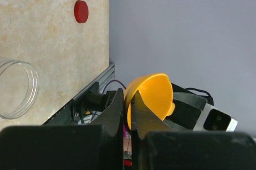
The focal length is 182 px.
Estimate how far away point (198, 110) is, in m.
0.32
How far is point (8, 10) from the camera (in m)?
0.30
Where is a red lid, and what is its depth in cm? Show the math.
Position in the image: (81, 11)
Edges: (81, 0), (81, 23)
Apparent span = 23 - 0 = 23 px
Real span ≈ 6.3 cm
Depth = focal length · real span / apparent span = 182 · 6.3 / 23 = 49.9 cm
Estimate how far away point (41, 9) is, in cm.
37.2
